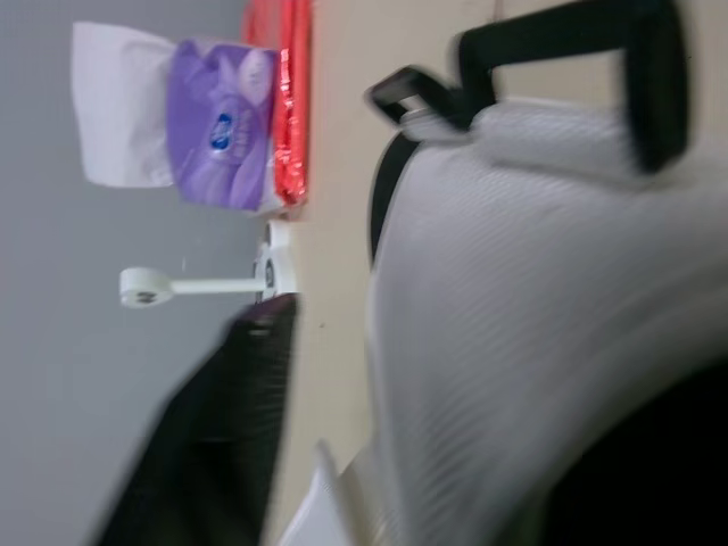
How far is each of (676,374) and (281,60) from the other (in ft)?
1.054

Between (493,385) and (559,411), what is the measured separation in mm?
11

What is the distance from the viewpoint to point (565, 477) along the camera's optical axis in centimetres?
7.5

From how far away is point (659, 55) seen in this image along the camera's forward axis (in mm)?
65

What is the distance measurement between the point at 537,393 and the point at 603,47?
0.055 meters

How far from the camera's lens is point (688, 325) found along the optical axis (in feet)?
0.212

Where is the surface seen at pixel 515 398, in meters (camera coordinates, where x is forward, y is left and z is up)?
(0.071, -0.024, -0.020)

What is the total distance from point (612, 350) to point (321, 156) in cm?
26.3

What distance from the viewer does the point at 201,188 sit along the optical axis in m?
0.338

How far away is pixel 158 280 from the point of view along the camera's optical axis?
346mm

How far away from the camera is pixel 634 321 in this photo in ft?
0.223

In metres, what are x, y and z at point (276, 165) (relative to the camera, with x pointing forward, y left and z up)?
(0.324, 0.064, 0.078)

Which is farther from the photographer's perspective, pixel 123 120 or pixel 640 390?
pixel 123 120

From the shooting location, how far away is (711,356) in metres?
0.062

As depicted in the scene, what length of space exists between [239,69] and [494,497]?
0.323 m

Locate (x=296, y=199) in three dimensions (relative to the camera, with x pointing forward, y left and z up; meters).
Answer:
(0.330, 0.051, 0.054)

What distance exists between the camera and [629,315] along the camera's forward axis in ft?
0.224

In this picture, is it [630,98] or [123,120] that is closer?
[630,98]

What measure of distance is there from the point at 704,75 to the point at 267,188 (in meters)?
0.299

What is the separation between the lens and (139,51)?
326mm

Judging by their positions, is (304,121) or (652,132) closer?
(652,132)
